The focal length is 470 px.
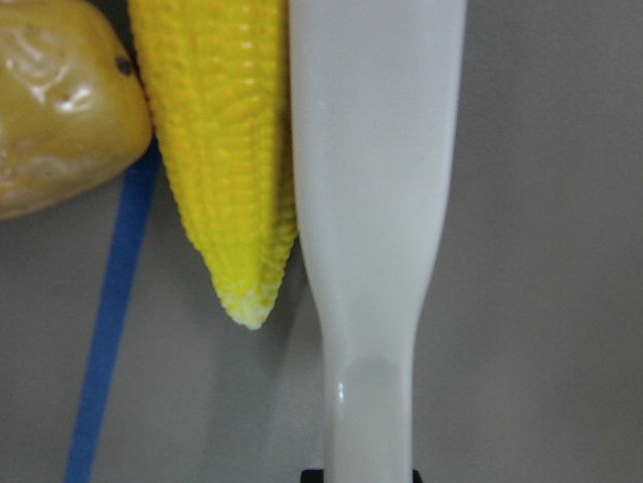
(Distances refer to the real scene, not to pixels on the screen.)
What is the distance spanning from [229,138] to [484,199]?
0.10 meters

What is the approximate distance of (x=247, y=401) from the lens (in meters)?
0.19

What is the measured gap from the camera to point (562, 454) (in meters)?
0.22

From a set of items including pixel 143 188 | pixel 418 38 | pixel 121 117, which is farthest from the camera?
pixel 143 188

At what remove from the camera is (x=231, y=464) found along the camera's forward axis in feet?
0.64

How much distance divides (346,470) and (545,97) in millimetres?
136

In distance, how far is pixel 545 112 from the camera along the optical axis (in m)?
0.16

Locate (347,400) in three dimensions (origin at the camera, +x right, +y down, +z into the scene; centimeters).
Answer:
(0.7, 3.9, 11.7)

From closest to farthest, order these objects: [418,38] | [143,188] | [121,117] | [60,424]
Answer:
[418,38]
[121,117]
[143,188]
[60,424]

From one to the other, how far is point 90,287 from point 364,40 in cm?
12.5

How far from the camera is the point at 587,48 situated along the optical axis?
0.519 feet

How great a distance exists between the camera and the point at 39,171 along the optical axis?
123 millimetres

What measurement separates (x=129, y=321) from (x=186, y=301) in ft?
0.07

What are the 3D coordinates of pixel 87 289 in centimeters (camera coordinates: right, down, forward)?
(-8.2, 1.7, 16.5)

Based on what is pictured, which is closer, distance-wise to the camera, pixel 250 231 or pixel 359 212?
pixel 359 212

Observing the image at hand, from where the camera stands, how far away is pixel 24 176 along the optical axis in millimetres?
122

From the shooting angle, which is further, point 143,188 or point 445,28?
point 143,188

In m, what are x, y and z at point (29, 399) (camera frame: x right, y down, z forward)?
(-0.109, 0.059, 0.175)

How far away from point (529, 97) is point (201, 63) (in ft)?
0.36

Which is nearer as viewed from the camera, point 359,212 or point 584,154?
point 359,212

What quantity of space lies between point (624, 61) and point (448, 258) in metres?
0.09

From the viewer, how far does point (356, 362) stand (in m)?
0.12

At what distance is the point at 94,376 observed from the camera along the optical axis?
0.17m
